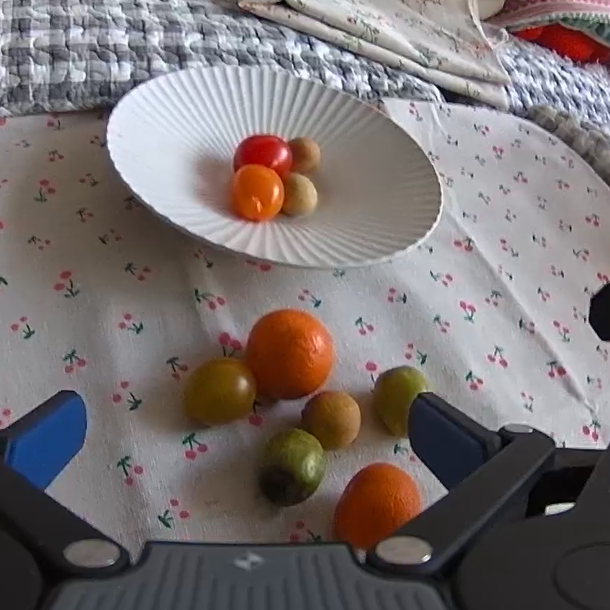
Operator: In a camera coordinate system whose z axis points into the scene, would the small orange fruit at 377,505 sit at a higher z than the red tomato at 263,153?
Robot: no
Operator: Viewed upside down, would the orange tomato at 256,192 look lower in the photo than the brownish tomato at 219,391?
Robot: yes
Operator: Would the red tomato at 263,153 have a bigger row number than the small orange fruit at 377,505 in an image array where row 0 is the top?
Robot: no
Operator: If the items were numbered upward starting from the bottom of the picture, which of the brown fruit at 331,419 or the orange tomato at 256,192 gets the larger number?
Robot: the orange tomato
